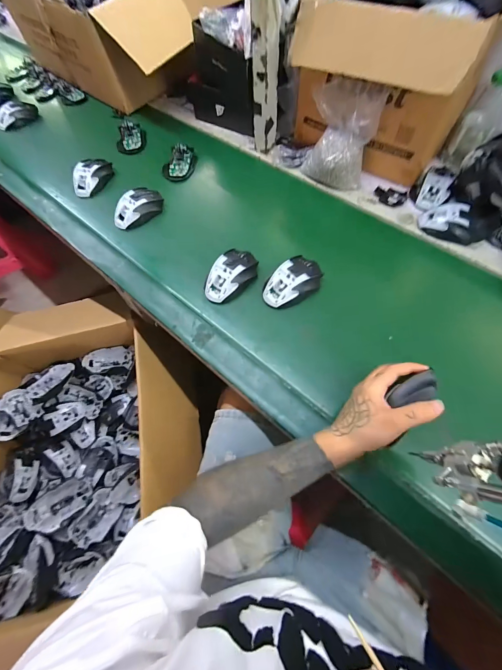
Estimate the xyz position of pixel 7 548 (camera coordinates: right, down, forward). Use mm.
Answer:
(-456, 398, 542)

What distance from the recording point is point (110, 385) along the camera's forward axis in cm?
72.4

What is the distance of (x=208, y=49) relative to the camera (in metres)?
0.624

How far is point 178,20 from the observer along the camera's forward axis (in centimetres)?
63.6

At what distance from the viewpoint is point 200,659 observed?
0.205m

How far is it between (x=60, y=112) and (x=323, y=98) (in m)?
0.790

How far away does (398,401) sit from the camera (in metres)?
0.358

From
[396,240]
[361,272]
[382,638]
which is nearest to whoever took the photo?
[382,638]

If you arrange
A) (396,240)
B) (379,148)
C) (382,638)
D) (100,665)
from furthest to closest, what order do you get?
1. (396,240)
2. (379,148)
3. (382,638)
4. (100,665)

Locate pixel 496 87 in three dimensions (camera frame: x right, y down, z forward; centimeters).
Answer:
(44.3, -44.6, 52.6)

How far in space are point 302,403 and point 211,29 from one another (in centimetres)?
76.1

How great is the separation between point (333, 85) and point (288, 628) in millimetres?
801

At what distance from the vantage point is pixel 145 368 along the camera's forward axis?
2.036ft

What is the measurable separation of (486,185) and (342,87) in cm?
32.0

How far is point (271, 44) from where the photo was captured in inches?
20.21

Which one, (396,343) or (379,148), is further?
(396,343)

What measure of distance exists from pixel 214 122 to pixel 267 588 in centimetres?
96.8

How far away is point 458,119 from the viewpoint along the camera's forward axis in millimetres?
594

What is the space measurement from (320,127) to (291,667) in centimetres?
83.7

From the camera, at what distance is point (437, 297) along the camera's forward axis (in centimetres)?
60.8

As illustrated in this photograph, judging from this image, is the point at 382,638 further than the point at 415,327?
No

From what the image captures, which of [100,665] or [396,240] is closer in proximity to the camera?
[100,665]

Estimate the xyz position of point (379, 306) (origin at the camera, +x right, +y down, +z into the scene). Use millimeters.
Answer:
(316, -72, 719)
